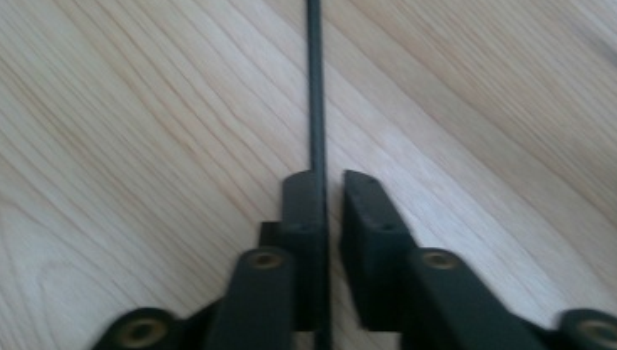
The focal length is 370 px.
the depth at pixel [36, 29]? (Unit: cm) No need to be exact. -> 12 centimeters.
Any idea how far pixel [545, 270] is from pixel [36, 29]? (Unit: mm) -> I get 185 millimeters.
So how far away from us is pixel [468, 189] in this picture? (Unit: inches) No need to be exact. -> Maybe 4 inches.
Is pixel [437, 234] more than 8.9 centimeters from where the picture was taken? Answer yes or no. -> yes
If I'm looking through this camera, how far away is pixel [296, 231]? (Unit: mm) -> Around 72 millimeters.
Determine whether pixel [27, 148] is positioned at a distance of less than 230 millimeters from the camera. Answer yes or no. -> yes
